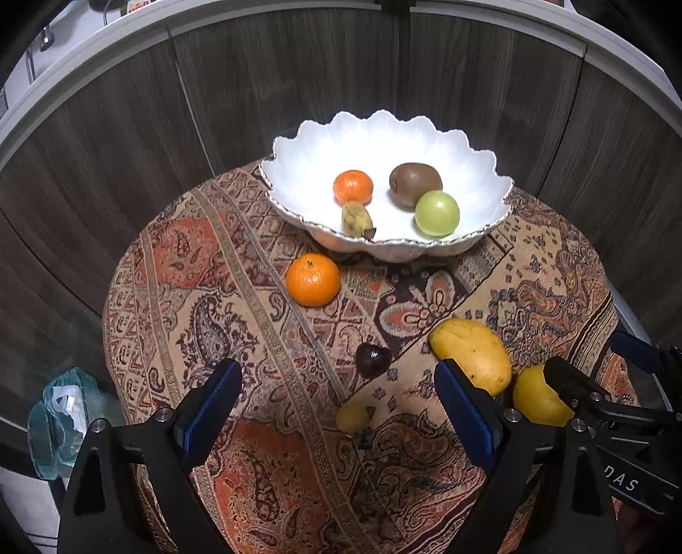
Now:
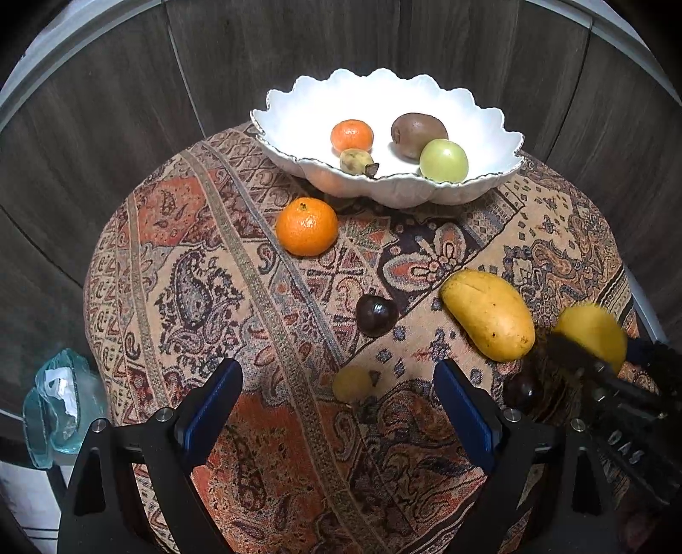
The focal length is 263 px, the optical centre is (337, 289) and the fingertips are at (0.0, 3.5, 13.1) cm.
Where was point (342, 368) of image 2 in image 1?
[343, 404]
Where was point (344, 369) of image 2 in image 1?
[345, 404]
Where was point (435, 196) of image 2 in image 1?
[427, 252]
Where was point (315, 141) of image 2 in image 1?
[318, 191]
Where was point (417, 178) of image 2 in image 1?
[410, 242]
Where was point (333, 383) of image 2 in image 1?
[336, 416]
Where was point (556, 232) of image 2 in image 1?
[542, 271]
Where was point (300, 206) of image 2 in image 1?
[307, 263]
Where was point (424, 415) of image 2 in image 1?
[412, 443]
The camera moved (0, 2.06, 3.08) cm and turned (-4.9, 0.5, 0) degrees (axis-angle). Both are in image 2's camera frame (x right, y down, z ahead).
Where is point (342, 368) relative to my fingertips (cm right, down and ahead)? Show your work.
Match in image 1: (343, 404)
Lens distortion: too large to triangulate
Depth by eye ≈ 16.2 cm
Right of the camera = (x − centre x) × depth ÷ focal length = (342 − 337) × 16.2 ÷ 263 = 0.3 cm
Down from the camera = (y − centre y) × depth ÷ focal length = (368 − 289) × 16.2 ÷ 263 = 4.9 cm
Offset = (right, down, depth) − fingertips = (0.3, 4.9, 16.2) − (0.0, 3.5, 13.1) = (0.3, 1.4, 3.1) cm
Between the fingers? no
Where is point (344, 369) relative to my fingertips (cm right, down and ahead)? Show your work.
Match in image 1: (345, 404)
Lens distortion: too large to triangulate
Depth by eye ≈ 14.9 cm
Right of the camera ≈ 0.4 cm
Down from the camera ≈ 4.7 cm
Offset = (right, down, depth) − fingertips = (0.4, 4.7, 14.9) − (0.0, 3.5, 13.1) = (0.4, 1.2, 1.8) cm
Between the fingers? maybe
